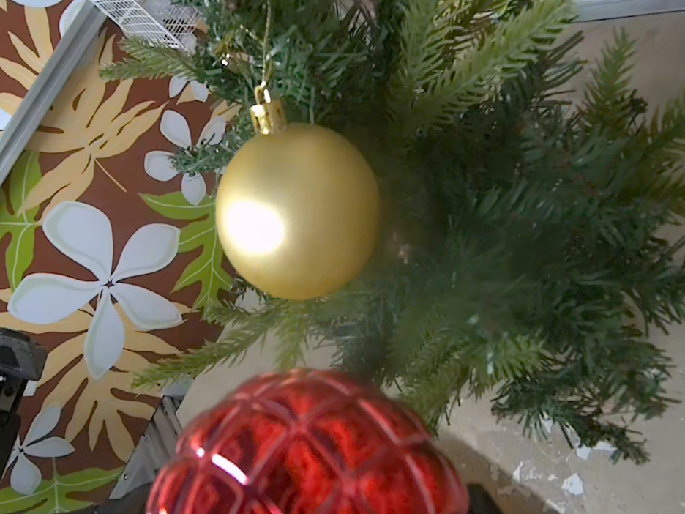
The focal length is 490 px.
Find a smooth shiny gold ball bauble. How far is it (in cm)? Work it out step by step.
Pixel: (296, 196)
Opposite edges: (270, 133), (328, 292)
Apparent span = √((328 − 270)² + (292 − 133)²) = 169 px
Real span ≈ 5.2 cm
Distance from the camera = focal length × real span / apparent span = 490 × 5.2 / 169 = 15.1 cm
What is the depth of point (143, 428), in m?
0.868
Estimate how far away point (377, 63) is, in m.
0.210
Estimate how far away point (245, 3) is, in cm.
15.2
